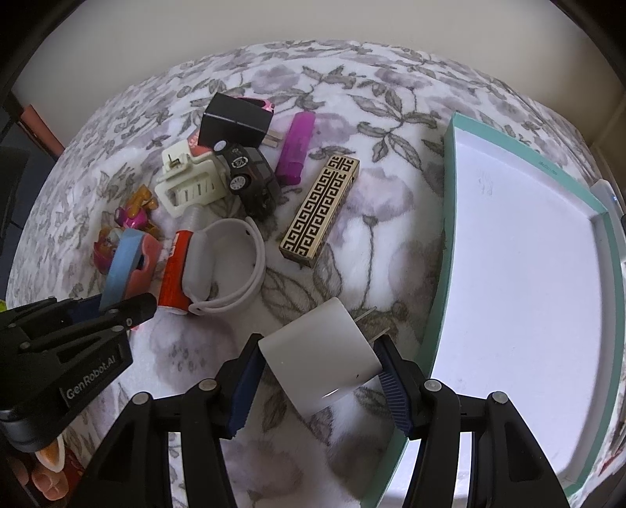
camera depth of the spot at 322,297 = 13.7 cm.
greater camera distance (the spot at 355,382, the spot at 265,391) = The spot at 265,391.
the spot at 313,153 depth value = 17.0 cm.
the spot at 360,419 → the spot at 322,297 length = 7.3 cm.
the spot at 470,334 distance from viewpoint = 11.9 cm.
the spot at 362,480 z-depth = 10.1 cm.
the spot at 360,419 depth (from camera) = 11.4 cm.
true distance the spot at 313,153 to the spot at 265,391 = 16.9 cm.
